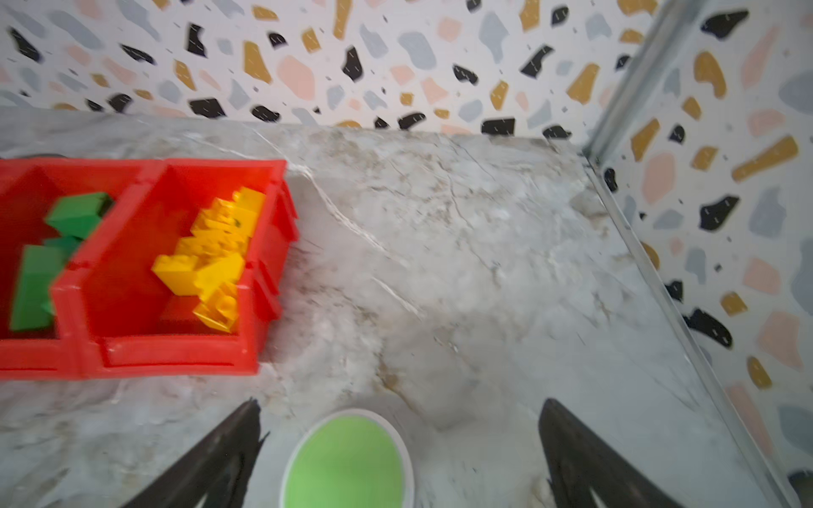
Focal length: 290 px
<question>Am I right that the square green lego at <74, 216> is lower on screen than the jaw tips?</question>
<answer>No.</answer>
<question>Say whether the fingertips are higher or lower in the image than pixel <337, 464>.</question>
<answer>Higher.</answer>
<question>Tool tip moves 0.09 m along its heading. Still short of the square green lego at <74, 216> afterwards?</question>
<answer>Yes.</answer>
